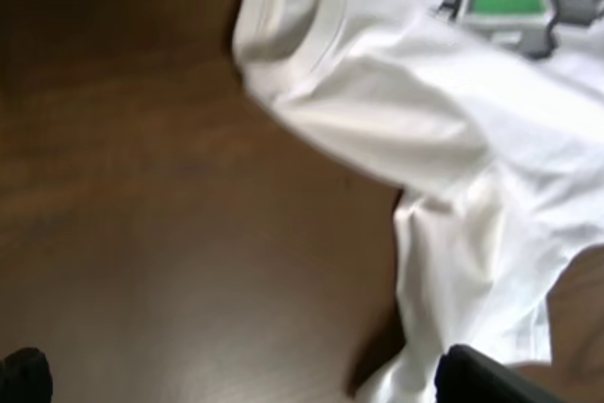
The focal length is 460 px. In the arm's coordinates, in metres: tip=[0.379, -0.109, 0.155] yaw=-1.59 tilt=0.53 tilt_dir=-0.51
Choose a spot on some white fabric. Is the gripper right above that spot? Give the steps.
White fabric: at (537, 150)
Spot straight below the gripper: (164, 269)
Gap right in the image ≈ 0.246 m
Gap up in the image ≈ 0.075 m
Image right, in the arm's axes = (cos(yaw), sin(yaw)) = (cos(-1.59), sin(-1.59)) = (-0.019, -1.000)
Image up, in the arm's axes = (-sin(yaw), cos(yaw)) = (1.000, -0.019)
Move = gap right × image right + gap up × image up = 0.246 × (-0.019, -1.000) + 0.075 × (1.000, -0.019) = (0.070, -0.247) m
Goal = tip + move = (0.379, -0.109) + (0.070, -0.247) = (0.449, -0.356) m
Distance to move = √(0.070² + (-0.247)²) = 0.257 m
Lined up (within 0.02 m)? 0.257 ≥ 0.02, so no
